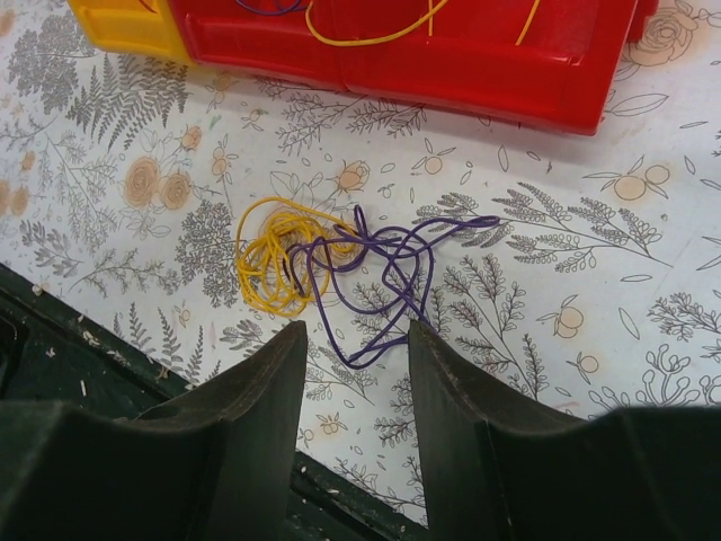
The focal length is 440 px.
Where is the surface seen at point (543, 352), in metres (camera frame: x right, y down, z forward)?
(0.080, 0.034, 0.193)

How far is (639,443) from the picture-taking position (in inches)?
1.27

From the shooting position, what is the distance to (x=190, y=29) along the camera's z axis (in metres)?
0.26

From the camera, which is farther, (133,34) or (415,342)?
(133,34)

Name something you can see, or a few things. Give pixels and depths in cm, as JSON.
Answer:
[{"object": "yellow coil", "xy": [275, 254], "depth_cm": 26.1}]

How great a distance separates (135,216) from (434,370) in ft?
1.00

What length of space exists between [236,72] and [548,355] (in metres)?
0.27

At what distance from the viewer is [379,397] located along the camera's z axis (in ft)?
0.74

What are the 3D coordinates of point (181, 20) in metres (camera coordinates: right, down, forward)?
(-0.106, -0.150, 0.258)

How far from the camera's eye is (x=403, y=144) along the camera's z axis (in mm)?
237

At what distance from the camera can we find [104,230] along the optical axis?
1.140ft

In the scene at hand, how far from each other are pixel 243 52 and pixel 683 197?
23.1cm

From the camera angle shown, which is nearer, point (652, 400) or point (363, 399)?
point (652, 400)

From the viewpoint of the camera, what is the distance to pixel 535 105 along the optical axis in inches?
6.87

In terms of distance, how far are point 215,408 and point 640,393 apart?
0.556ft

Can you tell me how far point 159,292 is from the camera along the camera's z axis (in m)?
0.31

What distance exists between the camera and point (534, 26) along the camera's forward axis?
0.21m

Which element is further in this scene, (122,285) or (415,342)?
(122,285)
